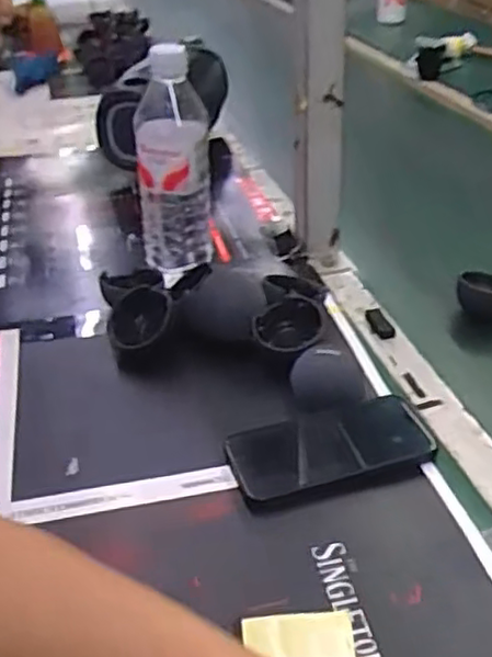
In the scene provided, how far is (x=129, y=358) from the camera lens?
2.113 feet

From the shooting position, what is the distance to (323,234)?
0.803 metres

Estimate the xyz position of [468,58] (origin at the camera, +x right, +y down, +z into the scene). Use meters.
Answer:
(0.466, -0.562, 1.556)

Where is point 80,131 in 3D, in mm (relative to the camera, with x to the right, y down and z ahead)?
(-261, -311, 1199)

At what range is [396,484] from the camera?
0.517m

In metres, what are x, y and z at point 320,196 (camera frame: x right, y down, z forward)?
(0.076, -0.134, 0.759)

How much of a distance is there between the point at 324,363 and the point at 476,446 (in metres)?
0.133

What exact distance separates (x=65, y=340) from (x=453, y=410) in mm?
348

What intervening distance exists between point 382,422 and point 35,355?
325mm

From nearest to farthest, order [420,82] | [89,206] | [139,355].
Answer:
1. [139,355]
2. [89,206]
3. [420,82]

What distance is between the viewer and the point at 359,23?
206.8 centimetres

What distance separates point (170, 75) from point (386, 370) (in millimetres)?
328

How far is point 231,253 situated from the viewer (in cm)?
82.8

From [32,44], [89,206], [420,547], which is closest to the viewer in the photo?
[420,547]

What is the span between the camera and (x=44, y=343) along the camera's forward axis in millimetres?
681

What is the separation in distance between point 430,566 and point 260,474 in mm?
129

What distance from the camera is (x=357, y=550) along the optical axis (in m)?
0.465

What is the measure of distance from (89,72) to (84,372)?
107.5 centimetres

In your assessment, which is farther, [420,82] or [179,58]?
[420,82]

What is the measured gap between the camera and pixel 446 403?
0.590 m

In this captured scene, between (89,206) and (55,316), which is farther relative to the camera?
(89,206)

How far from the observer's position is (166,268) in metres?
0.752

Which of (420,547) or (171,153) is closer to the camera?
(420,547)
